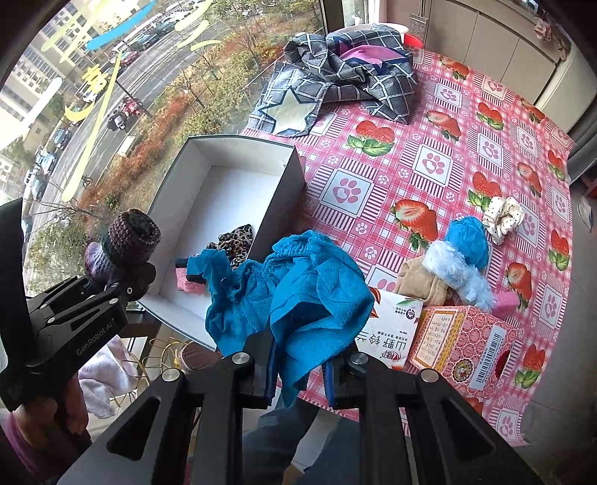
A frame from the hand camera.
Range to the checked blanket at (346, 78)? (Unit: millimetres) About 349 mm
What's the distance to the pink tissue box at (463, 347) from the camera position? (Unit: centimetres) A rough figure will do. About 15 cm
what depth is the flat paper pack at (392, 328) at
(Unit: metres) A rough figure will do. About 0.25 m
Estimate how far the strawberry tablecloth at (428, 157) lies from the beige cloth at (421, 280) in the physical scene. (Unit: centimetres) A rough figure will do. About 23 cm
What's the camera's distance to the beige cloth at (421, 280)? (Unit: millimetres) About 281 mm
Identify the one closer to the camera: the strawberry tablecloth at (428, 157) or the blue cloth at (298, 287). The blue cloth
